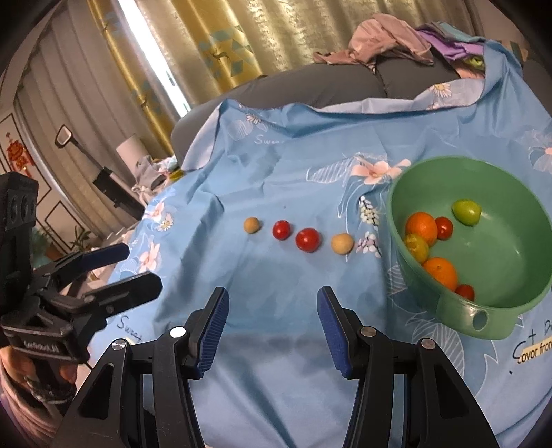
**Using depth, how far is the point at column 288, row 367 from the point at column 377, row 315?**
91 mm or so.

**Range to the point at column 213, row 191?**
Depth: 490 mm.

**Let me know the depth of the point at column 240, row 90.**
Approximately 573 mm.

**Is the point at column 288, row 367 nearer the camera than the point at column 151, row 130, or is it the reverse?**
the point at column 288, row 367

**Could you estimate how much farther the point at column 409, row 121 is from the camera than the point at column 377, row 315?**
It's 256 mm deeper.

